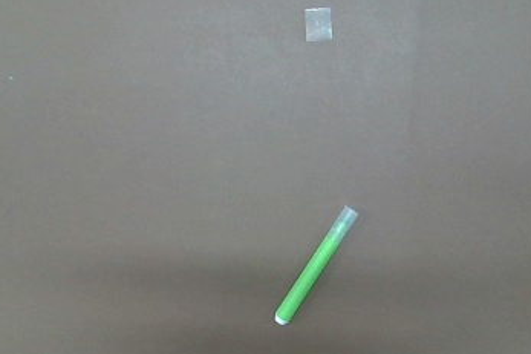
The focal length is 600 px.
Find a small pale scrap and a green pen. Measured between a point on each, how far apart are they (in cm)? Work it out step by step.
Small pale scrap: at (317, 17), depth ≈ 55.3 cm
Green pen: at (322, 258), depth ≈ 56.5 cm
Gap in the image plane ≈ 22.5 cm
Depth gap = 56.5 - 55.3 = 1.2 cm
Straight-line distance = sqrt(gap in the image plane^2 + depth gap^2) = sqrt(22.5^2 + 1.2^2) = 22.5 cm
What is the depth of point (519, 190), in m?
0.557
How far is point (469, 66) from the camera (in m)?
0.548
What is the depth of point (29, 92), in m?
0.578
